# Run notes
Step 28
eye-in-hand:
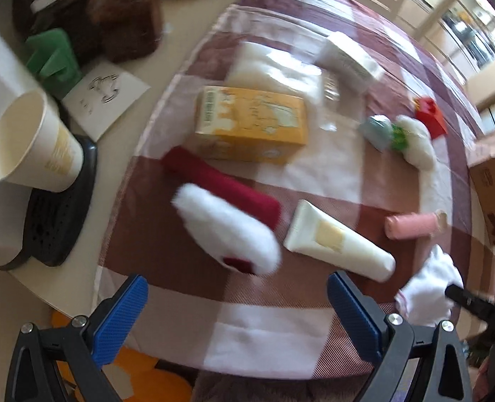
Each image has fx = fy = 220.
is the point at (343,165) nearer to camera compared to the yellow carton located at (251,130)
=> no
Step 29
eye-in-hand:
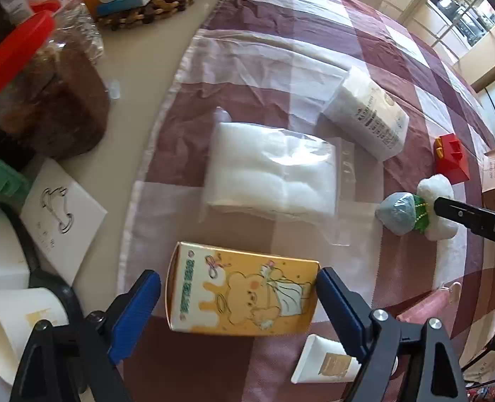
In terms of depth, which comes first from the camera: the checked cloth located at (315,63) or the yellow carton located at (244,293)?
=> the yellow carton
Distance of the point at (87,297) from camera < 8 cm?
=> no
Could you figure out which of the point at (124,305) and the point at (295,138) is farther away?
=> the point at (295,138)
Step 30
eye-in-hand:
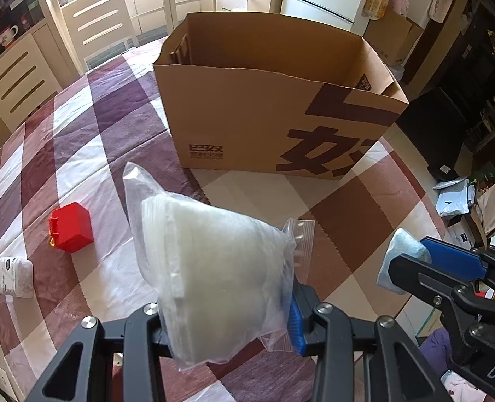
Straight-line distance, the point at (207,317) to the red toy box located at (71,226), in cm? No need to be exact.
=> 25 cm
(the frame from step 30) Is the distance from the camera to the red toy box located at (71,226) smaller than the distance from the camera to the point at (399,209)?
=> yes
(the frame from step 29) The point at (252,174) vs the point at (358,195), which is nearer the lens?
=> the point at (252,174)
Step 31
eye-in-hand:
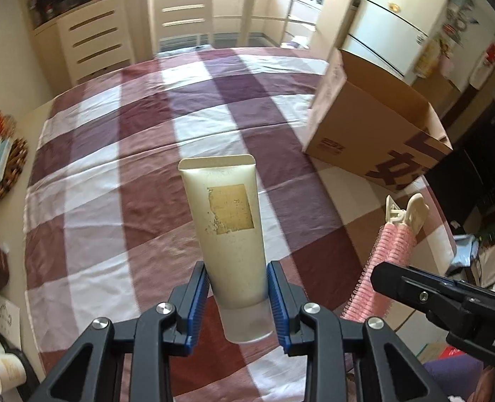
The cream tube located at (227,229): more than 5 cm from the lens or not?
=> yes
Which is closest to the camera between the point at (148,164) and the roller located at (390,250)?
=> the roller located at (390,250)
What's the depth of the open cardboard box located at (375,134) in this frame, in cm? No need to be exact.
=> 27 cm
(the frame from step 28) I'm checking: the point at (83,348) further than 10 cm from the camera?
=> no
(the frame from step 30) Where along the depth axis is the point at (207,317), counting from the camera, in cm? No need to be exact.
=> 6 cm
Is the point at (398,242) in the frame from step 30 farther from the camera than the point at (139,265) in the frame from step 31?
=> no
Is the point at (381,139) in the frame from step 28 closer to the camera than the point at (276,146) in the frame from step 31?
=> yes
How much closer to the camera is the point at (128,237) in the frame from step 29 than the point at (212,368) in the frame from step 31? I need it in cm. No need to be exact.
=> 6 cm
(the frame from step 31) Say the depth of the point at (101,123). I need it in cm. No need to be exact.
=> 34 cm
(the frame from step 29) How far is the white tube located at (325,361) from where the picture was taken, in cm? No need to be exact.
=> 13 cm
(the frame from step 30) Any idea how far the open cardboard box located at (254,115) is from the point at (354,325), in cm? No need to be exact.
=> 17 cm
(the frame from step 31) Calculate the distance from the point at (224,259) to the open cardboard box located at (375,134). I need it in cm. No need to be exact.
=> 29 cm
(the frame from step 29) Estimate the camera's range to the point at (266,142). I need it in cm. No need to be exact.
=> 14 cm
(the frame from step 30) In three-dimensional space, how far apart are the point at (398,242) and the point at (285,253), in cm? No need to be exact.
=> 7 cm
